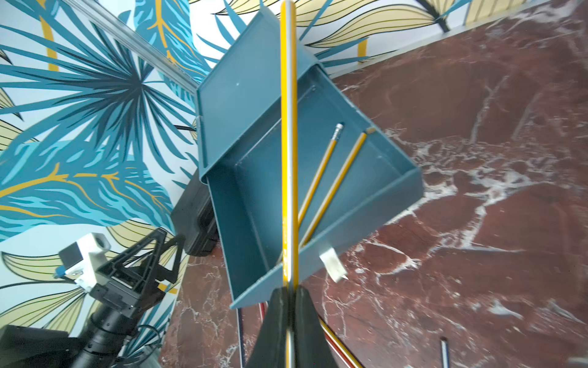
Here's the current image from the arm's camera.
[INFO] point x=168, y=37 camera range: 55.0 cm
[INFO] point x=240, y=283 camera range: 20.4 cm
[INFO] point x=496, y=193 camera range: 26.1 cm
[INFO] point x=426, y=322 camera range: 26.0 cm
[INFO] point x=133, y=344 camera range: 56.4 cm
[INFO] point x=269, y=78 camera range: 24.7 cm
